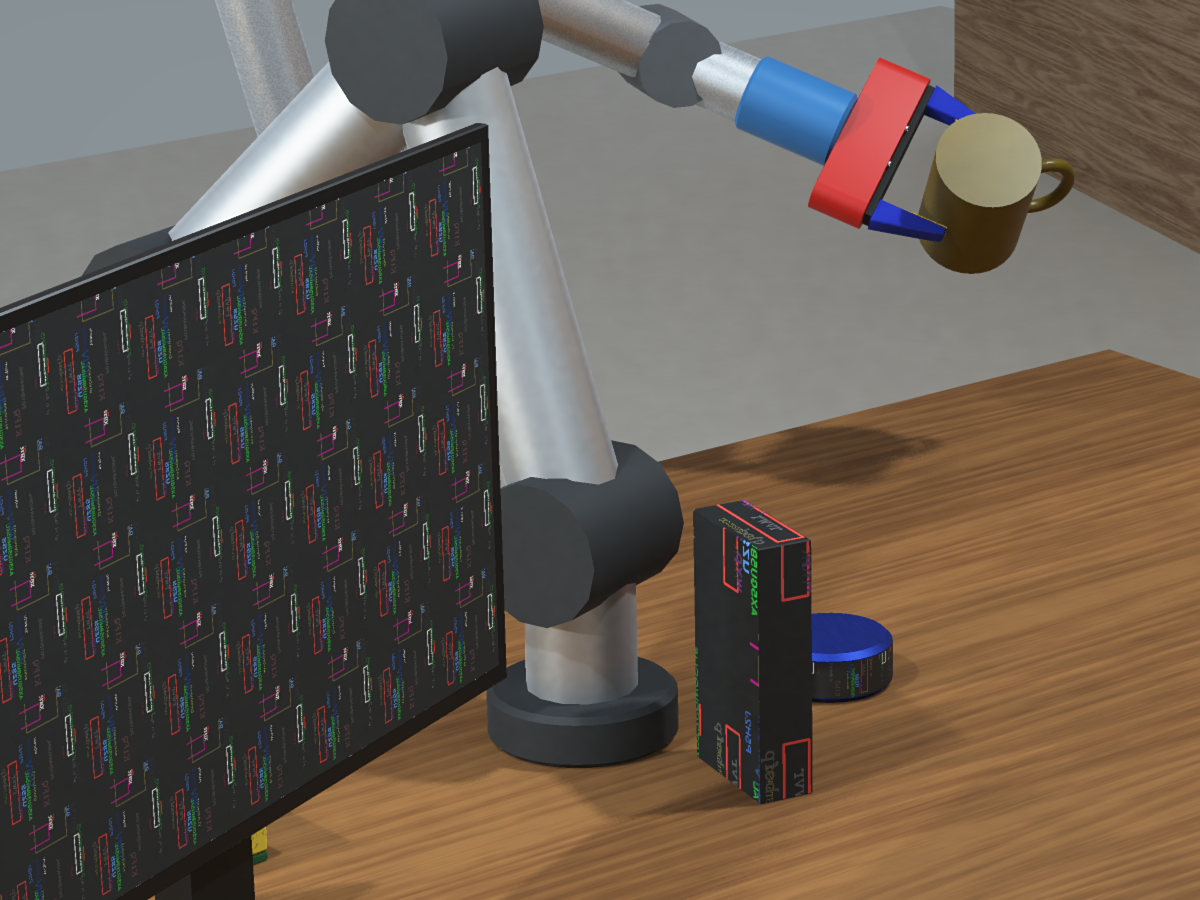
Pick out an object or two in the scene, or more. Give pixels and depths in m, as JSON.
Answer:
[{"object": "can", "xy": [849, 657], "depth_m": 2.483}]

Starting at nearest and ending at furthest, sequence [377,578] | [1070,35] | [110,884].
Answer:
[110,884]
[377,578]
[1070,35]

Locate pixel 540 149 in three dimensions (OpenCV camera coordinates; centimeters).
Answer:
(-11.8, -59.5, 740.9)

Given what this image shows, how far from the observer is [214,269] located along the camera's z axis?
190.6 cm

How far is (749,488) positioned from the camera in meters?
2.916

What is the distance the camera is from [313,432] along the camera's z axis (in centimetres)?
200.5

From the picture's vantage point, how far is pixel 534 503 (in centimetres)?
235.8

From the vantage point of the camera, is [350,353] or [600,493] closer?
[350,353]

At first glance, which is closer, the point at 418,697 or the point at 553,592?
the point at 418,697

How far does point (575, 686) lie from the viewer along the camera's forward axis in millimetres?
2406

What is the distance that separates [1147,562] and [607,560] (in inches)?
21.61

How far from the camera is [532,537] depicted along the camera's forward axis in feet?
7.764

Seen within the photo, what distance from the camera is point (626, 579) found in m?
2.388

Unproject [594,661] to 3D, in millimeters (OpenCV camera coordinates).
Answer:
(-4, 136, 2402)

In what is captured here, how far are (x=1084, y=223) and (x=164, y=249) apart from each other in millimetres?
5036

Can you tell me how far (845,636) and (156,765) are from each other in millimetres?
709

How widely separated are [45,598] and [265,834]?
1.567 ft

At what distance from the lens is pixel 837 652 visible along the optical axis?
248.5cm
